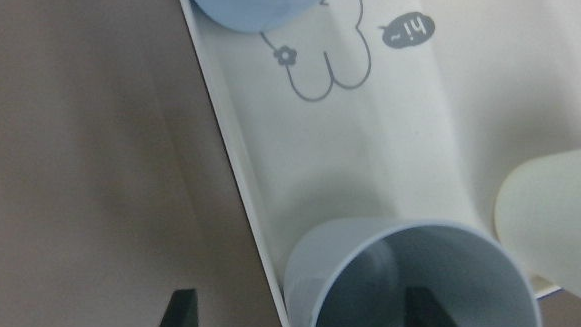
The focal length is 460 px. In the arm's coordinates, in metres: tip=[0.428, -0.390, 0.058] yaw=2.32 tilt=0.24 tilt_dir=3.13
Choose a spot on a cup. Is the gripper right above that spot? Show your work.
Cup: at (326, 263)
Going straight down, the gripper lands at: (299, 309)
Error right in the image ≈ 0.011 m
Error up in the image ≈ 0.015 m
Image right, in the arm's axes = (cos(yaw), sin(yaw)) = (cos(2.32), sin(2.32)) = (-0.681, 0.732)
Image up, in the arm's axes = (-sin(yaw), cos(yaw)) = (-0.732, -0.681)
Move = error right * image right + error up * image up = 0.011 * (-0.681, 0.732) + 0.015 * (-0.732, -0.681) = (-0.018, -0.002) m
New position = tip + move = (0.428, -0.390) + (-0.018, -0.002) = (0.410, -0.392) m
Distance to move = sqrt((-0.018)^2 + (-0.002)^2) = 0.018 m
Lined up (within 0.02 m)? 0.018 < 0.02, so yes
